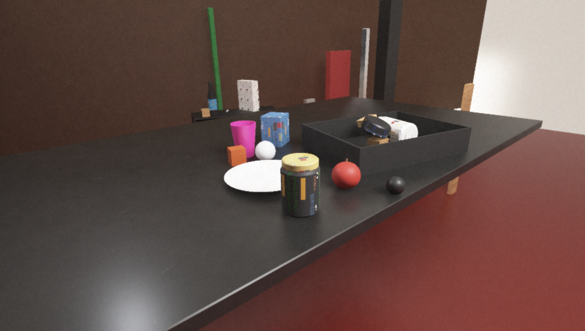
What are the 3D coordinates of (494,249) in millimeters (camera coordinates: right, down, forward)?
(1139, 473, 1819)

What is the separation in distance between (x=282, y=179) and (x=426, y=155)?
1.582 feet

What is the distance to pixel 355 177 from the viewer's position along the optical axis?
0.707 metres

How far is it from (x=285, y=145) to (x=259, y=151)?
0.184 metres

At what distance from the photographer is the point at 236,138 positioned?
3.055 feet

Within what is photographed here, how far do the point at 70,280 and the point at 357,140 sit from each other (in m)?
0.866

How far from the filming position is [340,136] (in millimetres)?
1102

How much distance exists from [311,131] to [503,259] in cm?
145.1

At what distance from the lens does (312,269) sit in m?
1.691

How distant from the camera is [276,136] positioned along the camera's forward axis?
1036mm

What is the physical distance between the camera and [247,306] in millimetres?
1459

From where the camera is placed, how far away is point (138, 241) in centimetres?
55.5

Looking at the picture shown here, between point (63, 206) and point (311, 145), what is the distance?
0.643 meters

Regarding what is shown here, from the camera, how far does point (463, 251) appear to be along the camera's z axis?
71.16 inches

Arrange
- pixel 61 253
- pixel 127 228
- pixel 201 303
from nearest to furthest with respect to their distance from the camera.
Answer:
1. pixel 201 303
2. pixel 61 253
3. pixel 127 228

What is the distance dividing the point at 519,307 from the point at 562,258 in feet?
1.852

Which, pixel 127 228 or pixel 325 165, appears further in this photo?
pixel 325 165

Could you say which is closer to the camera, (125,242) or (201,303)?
(201,303)

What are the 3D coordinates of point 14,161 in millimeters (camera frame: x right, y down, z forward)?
(-843, -14, 976)

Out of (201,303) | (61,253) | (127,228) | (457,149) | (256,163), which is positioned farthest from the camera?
(457,149)

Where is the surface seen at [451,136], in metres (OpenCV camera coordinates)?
(0.448, -0.081, 0.909)

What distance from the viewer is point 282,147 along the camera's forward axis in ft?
3.438

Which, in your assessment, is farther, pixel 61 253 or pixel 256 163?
pixel 256 163
